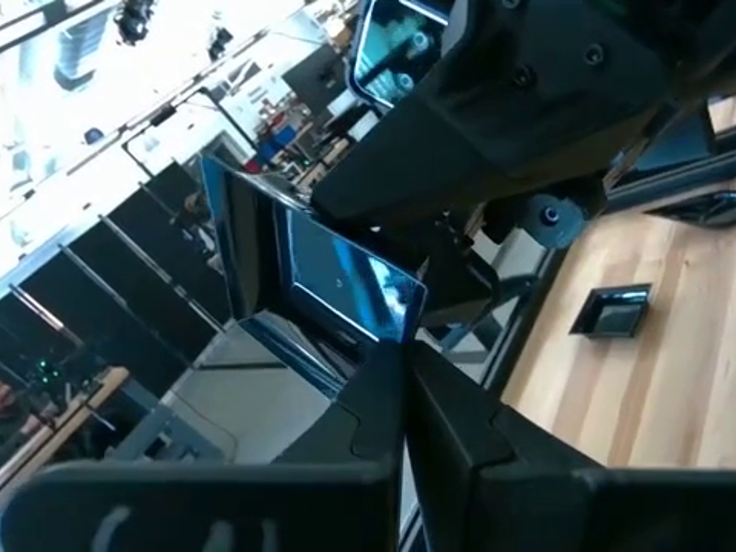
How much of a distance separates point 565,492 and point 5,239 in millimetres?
4517

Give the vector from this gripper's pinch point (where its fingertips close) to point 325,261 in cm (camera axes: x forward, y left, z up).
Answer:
(0.8, 1.9, 2.4)

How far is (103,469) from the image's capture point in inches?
1.33

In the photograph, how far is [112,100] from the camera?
3966mm

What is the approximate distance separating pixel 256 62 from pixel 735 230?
4.500 meters

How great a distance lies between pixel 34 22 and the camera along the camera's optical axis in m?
3.033

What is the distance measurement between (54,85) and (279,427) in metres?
3.040

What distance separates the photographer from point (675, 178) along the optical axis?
56.5 cm

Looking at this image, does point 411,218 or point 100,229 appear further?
point 100,229

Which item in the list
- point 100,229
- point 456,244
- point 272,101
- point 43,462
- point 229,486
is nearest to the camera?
point 229,486

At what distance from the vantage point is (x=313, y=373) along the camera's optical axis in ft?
0.441

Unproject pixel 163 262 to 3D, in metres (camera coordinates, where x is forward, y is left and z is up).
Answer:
(4.143, 1.716, 0.109)

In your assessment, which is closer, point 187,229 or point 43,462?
point 43,462

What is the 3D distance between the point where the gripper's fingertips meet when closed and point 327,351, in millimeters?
27

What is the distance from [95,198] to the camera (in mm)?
3963

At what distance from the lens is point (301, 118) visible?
13.496 ft

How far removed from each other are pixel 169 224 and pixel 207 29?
5.536 ft

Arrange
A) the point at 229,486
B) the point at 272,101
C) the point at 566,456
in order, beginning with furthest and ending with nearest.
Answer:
the point at 272,101
the point at 566,456
the point at 229,486

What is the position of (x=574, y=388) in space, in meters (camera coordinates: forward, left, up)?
(0.455, -0.189, -0.104)

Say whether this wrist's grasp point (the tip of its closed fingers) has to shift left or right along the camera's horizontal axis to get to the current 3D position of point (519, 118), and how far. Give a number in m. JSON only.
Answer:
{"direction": "right", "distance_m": 0.028}

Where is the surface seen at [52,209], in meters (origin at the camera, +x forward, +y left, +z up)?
(3.815, 2.446, 0.518)

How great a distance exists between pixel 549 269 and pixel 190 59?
4384 mm

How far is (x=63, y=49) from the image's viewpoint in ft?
11.457

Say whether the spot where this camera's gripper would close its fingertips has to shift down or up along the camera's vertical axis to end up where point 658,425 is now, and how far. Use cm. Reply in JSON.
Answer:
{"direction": "down", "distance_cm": 9.2}

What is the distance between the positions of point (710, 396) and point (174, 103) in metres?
4.568

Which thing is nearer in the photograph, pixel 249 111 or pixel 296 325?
pixel 296 325

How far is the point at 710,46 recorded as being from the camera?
0.383 ft
